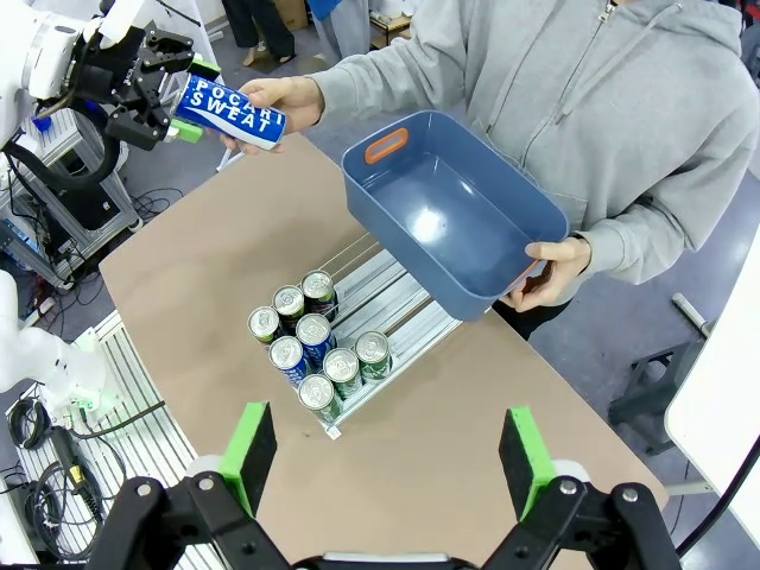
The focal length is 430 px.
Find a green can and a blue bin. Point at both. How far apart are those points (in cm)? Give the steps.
Green can: pixel (373, 349), depth ≈ 62.0 cm
Blue bin: pixel (431, 190), depth ≈ 66.4 cm
Offset in the image plane ≈ 26.3 cm
Depth offset = 66.4 - 62.0 = 4.4 cm
Total distance = √(offset in the image plane² + depth offset²) = √(26.3² + 4.4²) = 26.7 cm
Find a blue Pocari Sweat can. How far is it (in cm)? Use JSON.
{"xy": [207, 103], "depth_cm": 40.2}
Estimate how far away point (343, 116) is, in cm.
59.1
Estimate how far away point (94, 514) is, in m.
0.73
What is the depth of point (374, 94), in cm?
58.5
